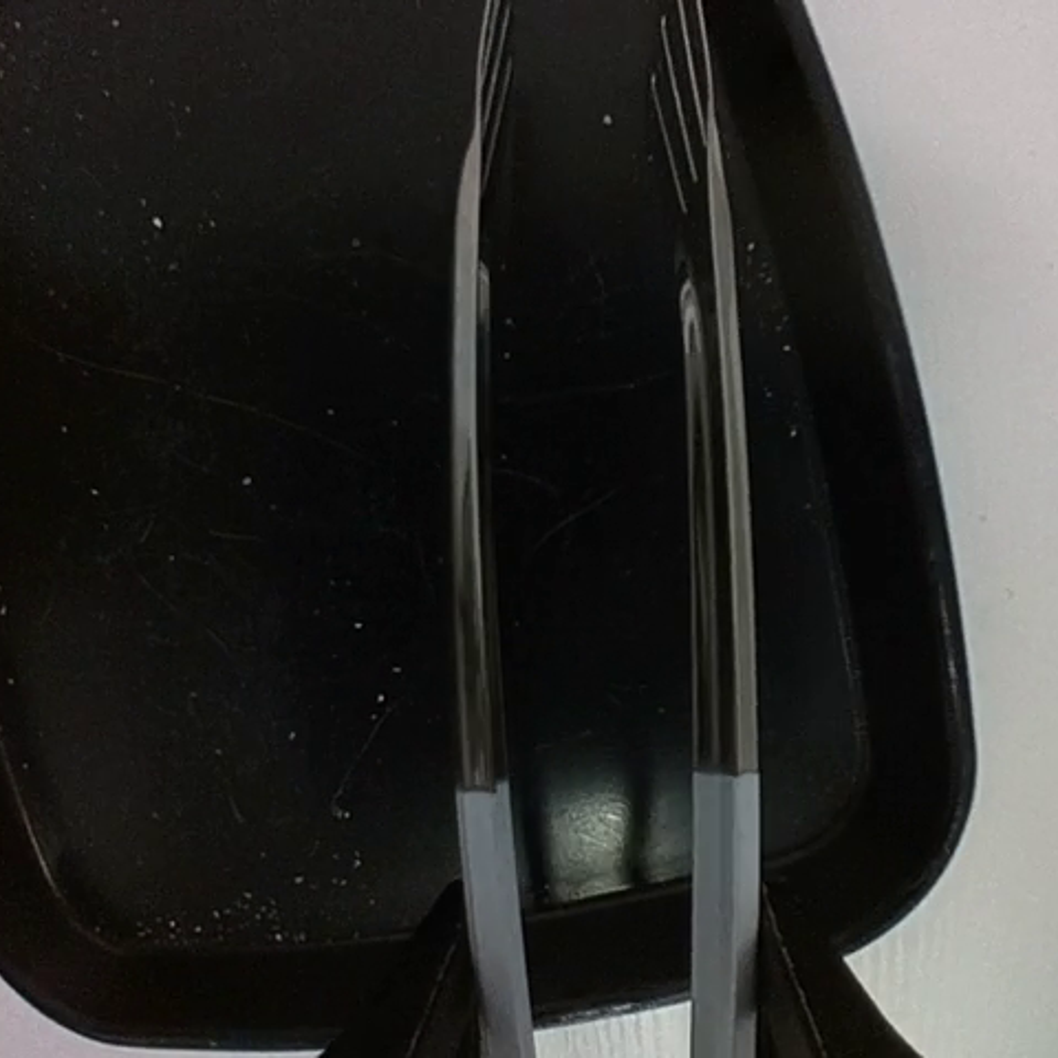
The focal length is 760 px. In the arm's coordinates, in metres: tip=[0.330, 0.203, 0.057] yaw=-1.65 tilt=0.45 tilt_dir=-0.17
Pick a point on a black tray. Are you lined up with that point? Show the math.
Black tray: pixel (195, 783)
Spot straight below the gripper: (607, 776)
Error right in the image: about -0.095 m
Error up in the image: about -0.005 m
Image right, in the arm's axes = (cos(yaw), sin(yaw)) = (cos(-1.65), sin(-1.65)) = (-0.079, -0.997)
Image up, in the arm's axes = (-sin(yaw), cos(yaw)) = (0.997, -0.079)
Move = error right * image right + error up * image up = -0.095 * (-0.079, -0.997) + (-0.005) * (0.997, -0.079) = (0.003, 0.095) m
New position = tip + move = (0.330, 0.203) + (0.003, 0.095) = (0.333, 0.298) m
Distance to move = sqrt(0.003^2 + 0.095^2) = 0.095 m
Lined up (within 0.02 m)? 0.095 >= 0.02, so no
